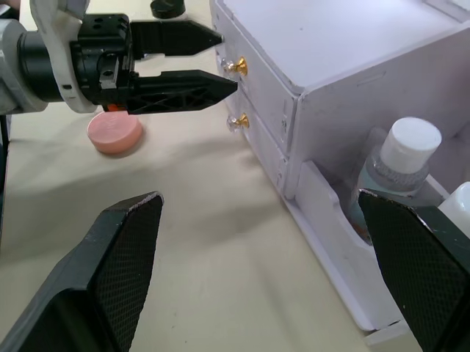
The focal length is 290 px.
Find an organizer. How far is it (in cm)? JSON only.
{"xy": [340, 69], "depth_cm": 15.0}
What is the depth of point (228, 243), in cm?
22.6
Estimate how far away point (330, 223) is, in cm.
17.7
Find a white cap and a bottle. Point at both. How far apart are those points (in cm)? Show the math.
White cap: at (413, 138), depth ~ 13.5 cm
Bottle: at (395, 169), depth ~ 14.6 cm
Difference across the image ~ 1.4 cm
Depth difference = 14.6 - 13.5 = 1.1 cm
Total distance = sqrt(difference across the image**2 + depth difference**2) = sqrt(1.4**2 + 1.1**2) = 1.8 cm
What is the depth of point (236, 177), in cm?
26.2
